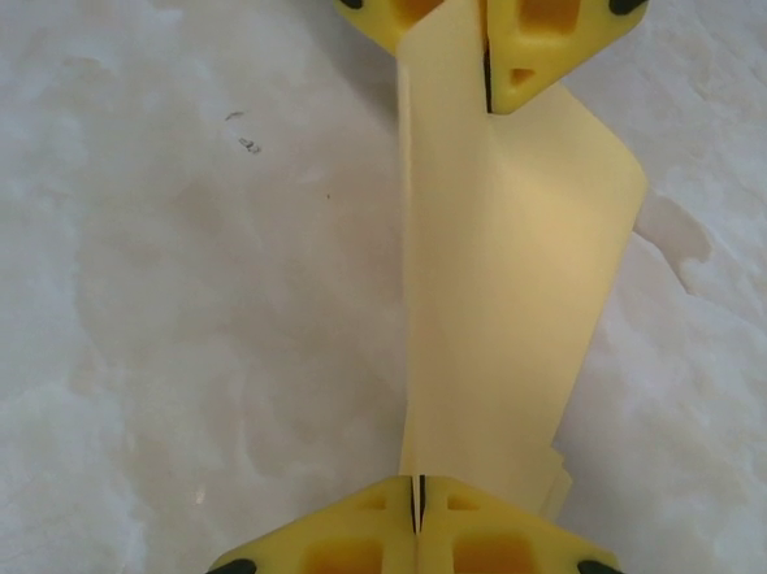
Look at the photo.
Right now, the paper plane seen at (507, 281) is 57 millimetres from the gripper tips.
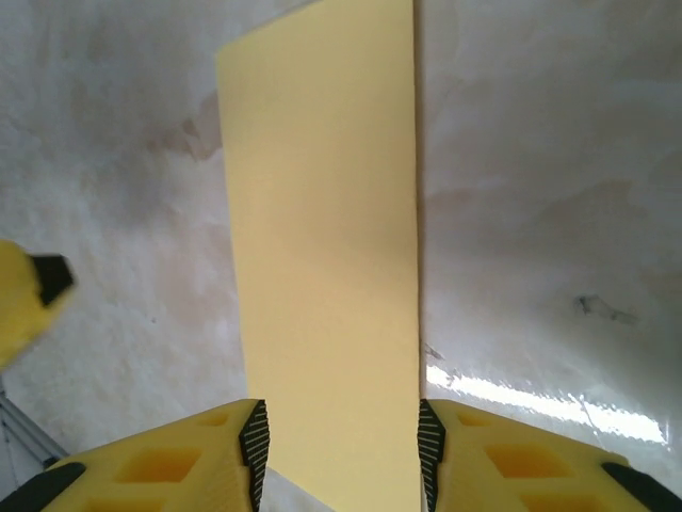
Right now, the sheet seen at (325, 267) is 72 millimetres from the gripper tips.
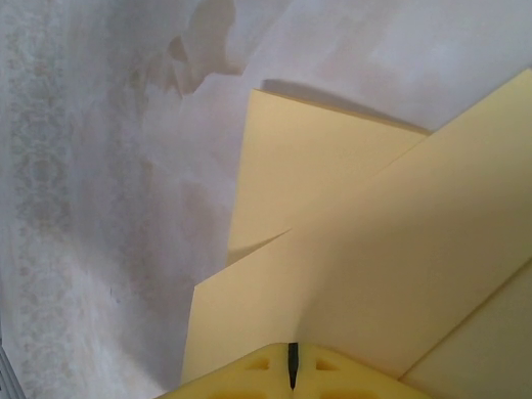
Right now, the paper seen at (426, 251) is 43 millimetres from the gripper tips.
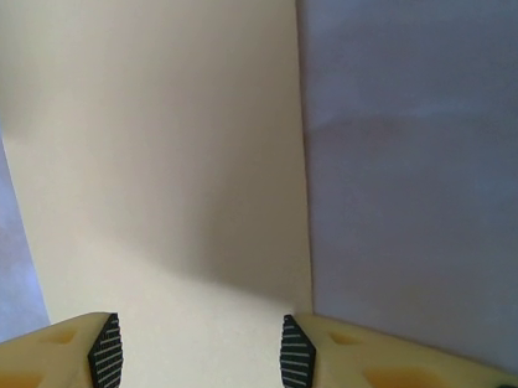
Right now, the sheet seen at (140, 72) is 54 millimetres from the gripper tips.
